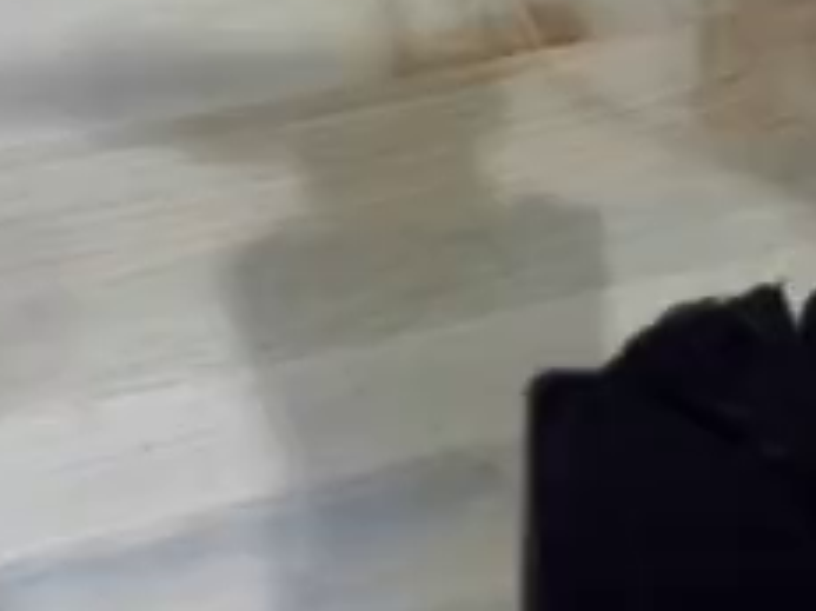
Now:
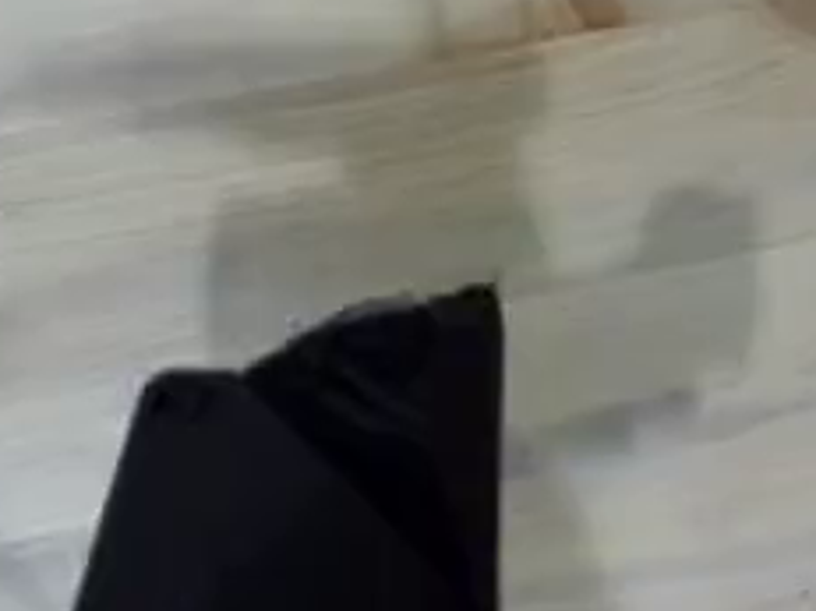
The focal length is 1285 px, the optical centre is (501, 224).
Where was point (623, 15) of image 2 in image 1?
[584, 30]
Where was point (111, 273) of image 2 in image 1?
[71, 296]
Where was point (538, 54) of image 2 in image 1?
[500, 70]
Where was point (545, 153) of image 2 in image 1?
[508, 169]
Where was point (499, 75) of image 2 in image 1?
[461, 92]
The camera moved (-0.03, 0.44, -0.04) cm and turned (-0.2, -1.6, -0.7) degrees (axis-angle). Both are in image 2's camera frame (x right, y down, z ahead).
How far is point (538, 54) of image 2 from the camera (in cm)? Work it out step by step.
In image 1: (500, 70)
Lens distortion: small
With the camera's turn undone = (500, 70) rotated by (0.2, 1.6, 0.7) degrees = (538, 66)
Disparity in y = 66 - 54 = 12 px
Pixels from centre = 66 - 224 = -158 px
Depth = (focal length * move down - pixels from centre * move ahead) / disparity = (1285 * 0.44 - (-158) * (-0.04)) / 12 = (565.4 - 6.32) / 12 = 559.08 / 12 = 46.6 cm
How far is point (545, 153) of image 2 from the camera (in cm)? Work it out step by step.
In image 1: (508, 169)
Lens distortion: small
With the camera's turn undone = (508, 169) rotated by (0.2, 1.6, 0.7) degrees = (545, 165)
Disparity in y = 165 - 153 = 12 px
Pixels from centre = 165 - 224 = -59 px
Depth = (focal length * move down - pixels from centre * move ahead) / disparity = (1285 * 0.44 - (-59) * (-0.04)) / 12 = (565.4 - 2.36) / 12 = 563.04 / 12 = 46.9 cm
